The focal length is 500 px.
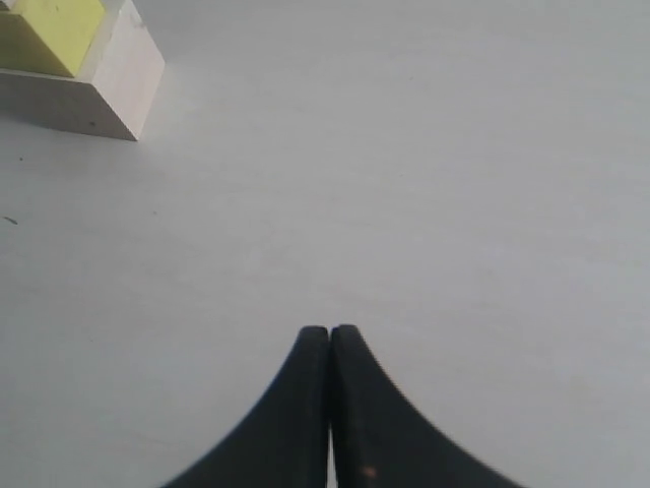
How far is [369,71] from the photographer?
0.433m

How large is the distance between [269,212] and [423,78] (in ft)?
0.572

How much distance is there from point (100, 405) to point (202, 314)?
90 mm

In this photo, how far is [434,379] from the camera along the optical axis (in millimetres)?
339

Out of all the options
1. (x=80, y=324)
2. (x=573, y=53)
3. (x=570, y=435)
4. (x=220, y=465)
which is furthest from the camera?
(x=573, y=53)

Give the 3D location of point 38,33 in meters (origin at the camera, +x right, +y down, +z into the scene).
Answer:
(-0.175, -0.117, 0.309)

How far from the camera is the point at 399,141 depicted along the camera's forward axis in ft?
1.334

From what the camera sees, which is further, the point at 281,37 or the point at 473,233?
the point at 281,37

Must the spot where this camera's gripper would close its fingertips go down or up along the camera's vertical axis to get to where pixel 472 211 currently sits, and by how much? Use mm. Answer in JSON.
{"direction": "up", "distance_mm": 42}

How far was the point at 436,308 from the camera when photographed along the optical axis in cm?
35.6

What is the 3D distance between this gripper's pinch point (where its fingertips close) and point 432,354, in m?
0.243

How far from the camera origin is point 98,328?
14.48 inches

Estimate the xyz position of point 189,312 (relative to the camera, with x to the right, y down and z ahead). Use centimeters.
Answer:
(-9.8, 6.5, 36.7)

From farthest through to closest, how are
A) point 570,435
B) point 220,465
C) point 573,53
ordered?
point 573,53
point 570,435
point 220,465

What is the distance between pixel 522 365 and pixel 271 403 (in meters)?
0.300

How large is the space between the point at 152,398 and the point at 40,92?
238mm

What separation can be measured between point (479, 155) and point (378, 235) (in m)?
0.106

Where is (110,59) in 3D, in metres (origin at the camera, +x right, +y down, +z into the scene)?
(-0.152, -0.117, 0.361)

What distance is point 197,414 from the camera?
342 mm

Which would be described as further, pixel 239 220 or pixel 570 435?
pixel 239 220

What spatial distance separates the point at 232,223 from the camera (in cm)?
39.0

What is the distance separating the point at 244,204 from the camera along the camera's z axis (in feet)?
1.297

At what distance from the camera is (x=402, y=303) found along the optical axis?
1.178ft

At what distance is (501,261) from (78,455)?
0.321 m

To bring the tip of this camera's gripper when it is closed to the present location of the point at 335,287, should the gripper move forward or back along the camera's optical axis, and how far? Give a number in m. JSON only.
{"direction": "forward", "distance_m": 0.247}

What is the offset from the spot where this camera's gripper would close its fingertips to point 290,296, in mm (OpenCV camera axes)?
(-25, 20, 246)

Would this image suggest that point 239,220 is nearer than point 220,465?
No
